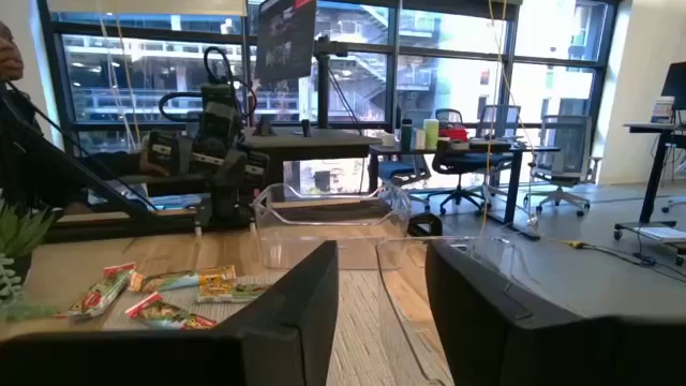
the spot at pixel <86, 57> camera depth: 3.01 m
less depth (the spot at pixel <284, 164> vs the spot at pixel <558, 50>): The spot at pixel <284, 164>
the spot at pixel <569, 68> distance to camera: 4.29 m
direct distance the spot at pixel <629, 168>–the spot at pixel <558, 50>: 1.85 m
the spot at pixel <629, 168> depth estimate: 4.54 m
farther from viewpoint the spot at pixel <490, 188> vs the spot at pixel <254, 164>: The spot at pixel <490, 188>
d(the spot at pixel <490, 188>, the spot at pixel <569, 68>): 2.16 m
